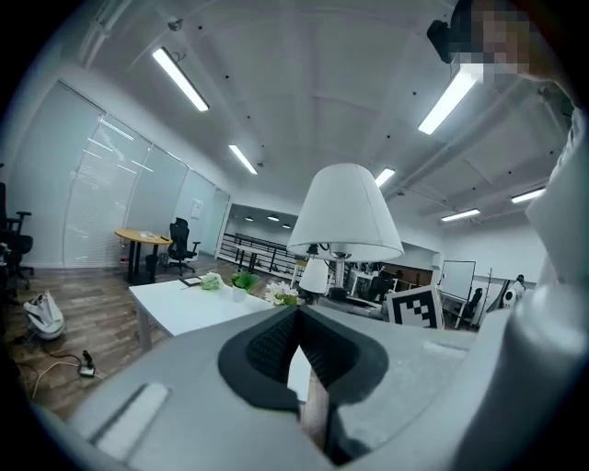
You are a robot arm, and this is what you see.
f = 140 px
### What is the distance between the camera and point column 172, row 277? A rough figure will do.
2.0 m.

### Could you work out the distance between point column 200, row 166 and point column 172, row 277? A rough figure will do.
2.8 m.

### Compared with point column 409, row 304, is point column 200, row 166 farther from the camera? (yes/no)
Yes.

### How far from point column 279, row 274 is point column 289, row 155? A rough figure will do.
3.7 m.

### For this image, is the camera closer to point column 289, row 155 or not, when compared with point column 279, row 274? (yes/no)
Yes.

